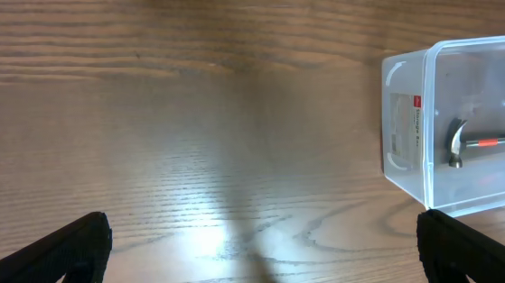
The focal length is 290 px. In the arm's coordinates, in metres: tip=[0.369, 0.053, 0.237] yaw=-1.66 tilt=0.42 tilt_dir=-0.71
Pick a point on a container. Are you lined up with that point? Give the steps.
Container: pixel (485, 80)
Where the gripper would land: (220, 125)
Offset right in the image ≈ 0.374 m
Offset up in the image ≈ 0.055 m
Image right, in the arm's axes = (cos(yaw), sin(yaw)) = (cos(-1.66), sin(-1.66)) = (-0.089, -0.996)
Image up, in the arm's axes = (-sin(yaw), cos(yaw)) = (0.996, -0.089)
Move = offset right × image right + offset up × image up = 0.374 × (-0.089, -0.996) + 0.055 × (0.996, -0.089) = (0.021, -0.377) m
Target = tip + move = (0.369, 0.053) + (0.021, -0.377) = (0.390, -0.324) m
Length of the move = √(0.021² + (-0.377)²) = 0.378 m
Lined up (within 0.02 m)? 0.378 ≥ 0.02, so no
